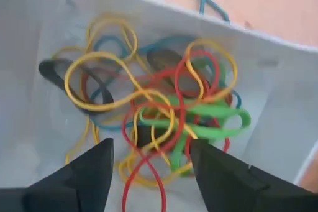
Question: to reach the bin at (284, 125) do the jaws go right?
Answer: Yes.

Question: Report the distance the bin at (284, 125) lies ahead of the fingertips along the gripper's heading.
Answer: Approximately 0.030 metres.

